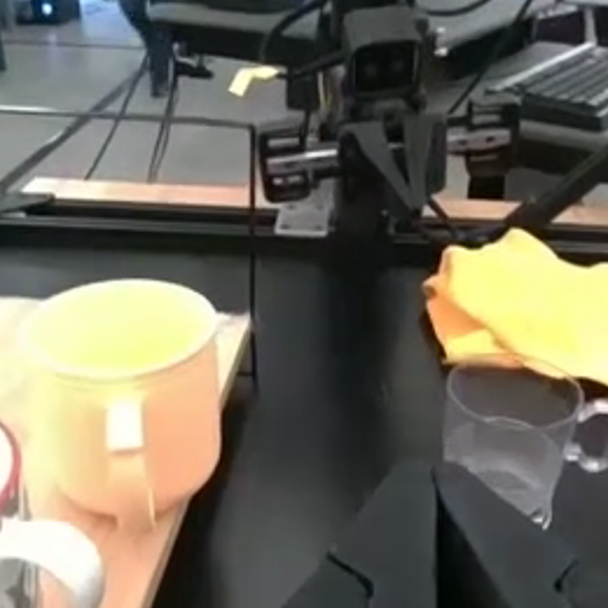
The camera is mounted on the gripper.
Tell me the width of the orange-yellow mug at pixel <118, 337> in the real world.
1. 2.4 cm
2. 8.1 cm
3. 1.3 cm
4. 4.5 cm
2. 8.1 cm
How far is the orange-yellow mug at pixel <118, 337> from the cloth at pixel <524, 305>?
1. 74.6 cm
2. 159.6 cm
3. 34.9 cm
3. 34.9 cm
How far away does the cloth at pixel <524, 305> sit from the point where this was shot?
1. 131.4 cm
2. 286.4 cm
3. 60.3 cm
3. 60.3 cm
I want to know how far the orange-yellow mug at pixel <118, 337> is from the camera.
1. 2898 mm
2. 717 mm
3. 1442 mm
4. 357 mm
4. 357 mm
